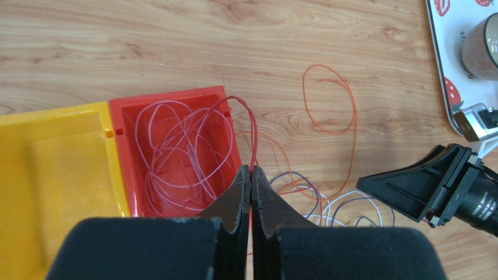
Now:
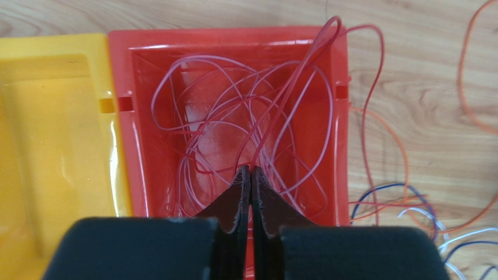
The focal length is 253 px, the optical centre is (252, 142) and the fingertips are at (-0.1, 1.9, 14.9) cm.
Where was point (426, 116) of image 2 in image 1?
[294, 129]
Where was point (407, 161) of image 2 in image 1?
[289, 158]
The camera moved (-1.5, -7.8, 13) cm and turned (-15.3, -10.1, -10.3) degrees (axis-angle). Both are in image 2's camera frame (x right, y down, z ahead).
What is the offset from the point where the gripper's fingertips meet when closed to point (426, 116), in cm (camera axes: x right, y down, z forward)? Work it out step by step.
Match in image 1: (294, 129)
Lens distortion: small
With the camera's turn undone = (294, 129) rotated by (15.3, 10.1, 10.3) degrees = (353, 69)
Disparity in x = 353 - 426 = -73 px
Pixels from centre = 353 - 252 = 101 px
Depth = (focal length × move right - pixels from centre × move ahead) / disparity = (253 × (-1.5) - 101 × 13) / (-73) = (-379.5 - 1313) / (-73) = -1692.5 / (-73) = 23.2 cm
Right of the camera ≈ 16.2 cm
Down from the camera ≈ -2.4 cm
From the fingertips = (right, down, depth) - fingertips = (16.2, -2.4, 23.2) - (-0.1, 1.9, 14.9) = (16.3, -4.3, 8.3) cm
Is that point where the fingertips would close? no
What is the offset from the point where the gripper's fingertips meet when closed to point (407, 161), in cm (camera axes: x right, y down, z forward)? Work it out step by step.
Match in image 1: (289, 158)
Lens distortion: small
With the camera's turn undone = (289, 158) rotated by (15.3, 10.1, 10.3) degrees = (340, 100)
Disparity in x = 340 - 407 = -67 px
Pixels from centre = 340 - 252 = 88 px
Depth = (focal length × move right - pixels from centre × move ahead) / disparity = (253 × (-1.5) - 88 × 13) / (-67) = (-379.5 - 1144) / (-67) = -1523.5 / (-67) = 22.7 cm
Right of the camera = (x - centre x) × depth / focal length = (407 - 252) × 22.7 / 253 = 13.9 cm
Down from the camera = (y - centre y) × depth / focal length = (161 - 142) × 22.7 / 253 = 1.7 cm
From the fingertips = (right, down, depth) - fingertips = (13.9, 1.7, 22.7) - (-0.1, 1.9, 14.9) = (14.0, -0.2, 7.8) cm
Is that point where the fingertips would close? no
